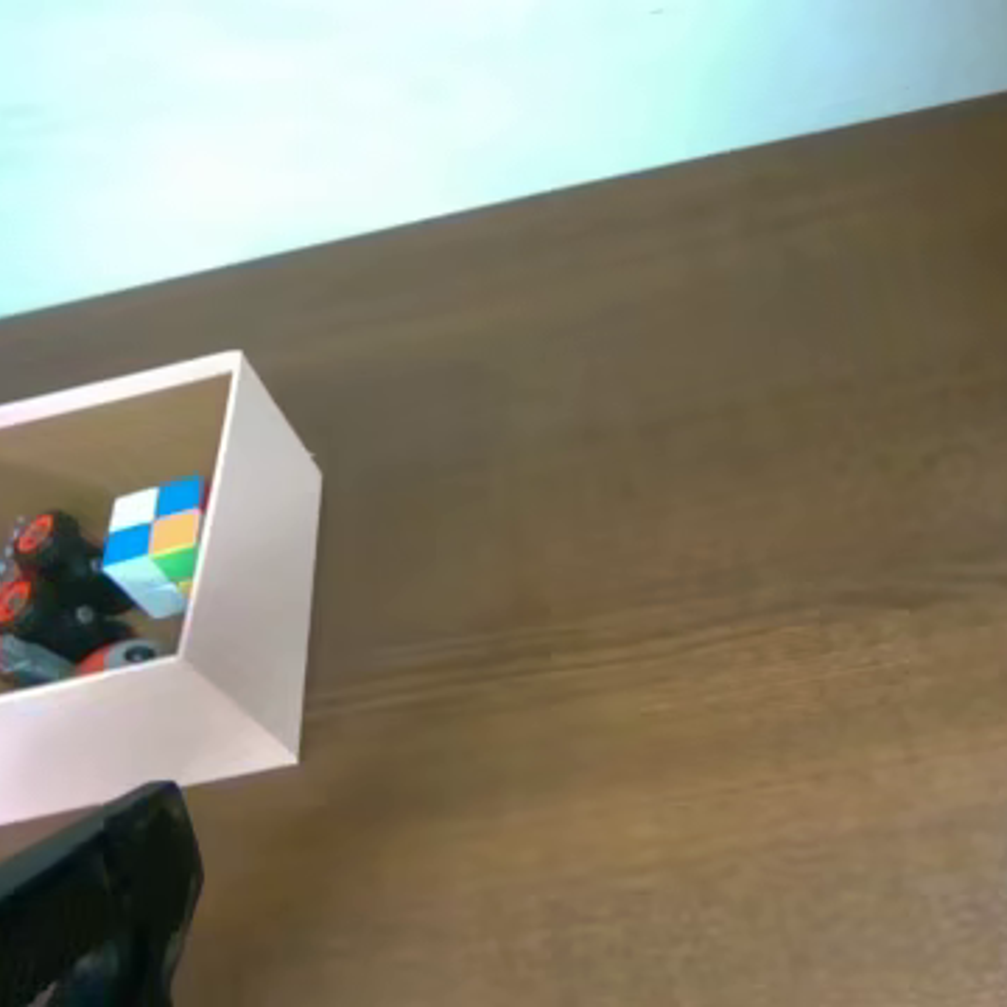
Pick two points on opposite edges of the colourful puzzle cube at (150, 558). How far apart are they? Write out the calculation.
Physical size ≈ 6.6 cm
Endpoints: (144, 610), (159, 488)
Size in pixels = √((159 - 144)² + (610 - 488)²) = 123 px
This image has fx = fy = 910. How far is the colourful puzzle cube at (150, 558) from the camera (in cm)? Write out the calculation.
Depth = focal length · physical size / size in pixels = 910 · 6.6 / 123 = 48.8 cm
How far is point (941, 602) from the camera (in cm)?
42.8
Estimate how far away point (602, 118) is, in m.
0.670
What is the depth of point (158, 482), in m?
0.529
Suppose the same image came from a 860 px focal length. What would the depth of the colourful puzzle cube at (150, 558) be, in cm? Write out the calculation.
Depth = focal length · physical size / size in pixels = 860 · 6.6 / 123 = 46.1 cm
